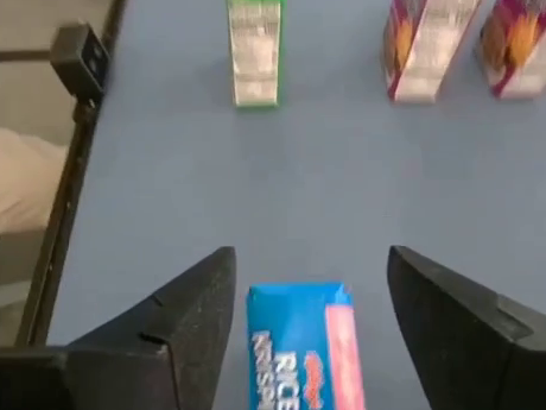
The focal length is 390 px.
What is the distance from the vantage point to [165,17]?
0.40 m

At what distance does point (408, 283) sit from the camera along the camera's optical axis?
0.09 m

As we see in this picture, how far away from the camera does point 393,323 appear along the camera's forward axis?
251 mm

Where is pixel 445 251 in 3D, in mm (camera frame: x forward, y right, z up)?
(270, 122, -33)

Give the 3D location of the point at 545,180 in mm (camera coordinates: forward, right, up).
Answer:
(289, 208, 19)

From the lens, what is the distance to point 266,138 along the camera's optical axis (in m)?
0.32

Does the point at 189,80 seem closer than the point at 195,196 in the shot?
No

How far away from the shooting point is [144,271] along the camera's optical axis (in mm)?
278

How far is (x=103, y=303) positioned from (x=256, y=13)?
0.742 ft

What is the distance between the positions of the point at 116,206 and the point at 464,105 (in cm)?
29.7

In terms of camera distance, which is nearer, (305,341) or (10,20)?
(305,341)

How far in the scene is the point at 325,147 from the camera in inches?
12.41

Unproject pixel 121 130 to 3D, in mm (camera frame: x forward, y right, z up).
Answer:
(337, -130, 64)

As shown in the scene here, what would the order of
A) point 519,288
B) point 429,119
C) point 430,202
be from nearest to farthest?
point 519,288
point 430,202
point 429,119

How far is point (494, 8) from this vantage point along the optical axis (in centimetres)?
34.5

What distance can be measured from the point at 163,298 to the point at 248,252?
204 mm

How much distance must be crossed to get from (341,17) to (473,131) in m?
0.17

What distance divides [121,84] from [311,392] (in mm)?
328

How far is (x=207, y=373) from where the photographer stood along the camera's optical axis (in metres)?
0.08

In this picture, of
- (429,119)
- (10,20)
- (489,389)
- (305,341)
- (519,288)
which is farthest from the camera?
(10,20)

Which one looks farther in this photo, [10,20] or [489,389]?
[10,20]

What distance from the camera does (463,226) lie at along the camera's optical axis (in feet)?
0.91

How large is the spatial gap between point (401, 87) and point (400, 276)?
0.26 m
